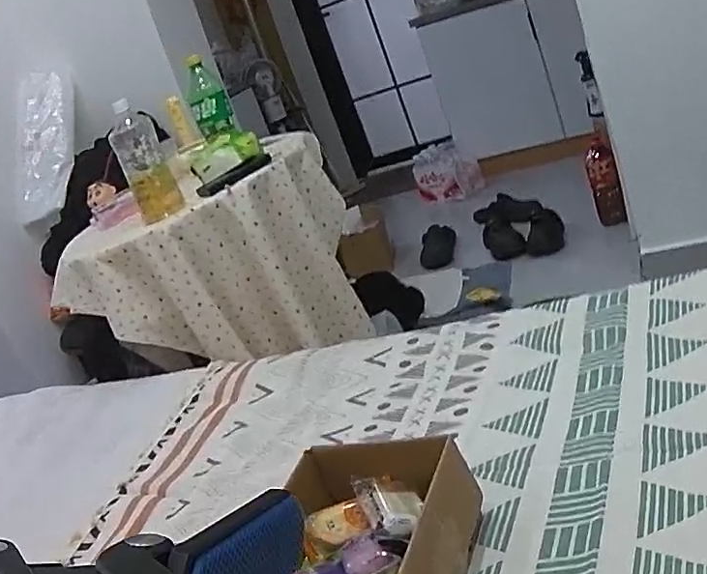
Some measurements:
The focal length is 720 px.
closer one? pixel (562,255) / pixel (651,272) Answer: Pixel (651,272)
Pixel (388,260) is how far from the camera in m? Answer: 2.52 meters
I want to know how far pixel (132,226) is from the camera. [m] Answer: 1.30 meters
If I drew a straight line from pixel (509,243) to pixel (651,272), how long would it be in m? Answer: 0.55 meters
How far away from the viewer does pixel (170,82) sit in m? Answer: 2.01 meters
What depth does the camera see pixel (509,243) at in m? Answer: 2.22 meters
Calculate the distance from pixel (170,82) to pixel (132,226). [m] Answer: 0.86 meters
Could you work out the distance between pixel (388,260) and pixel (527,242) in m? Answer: 0.54 meters
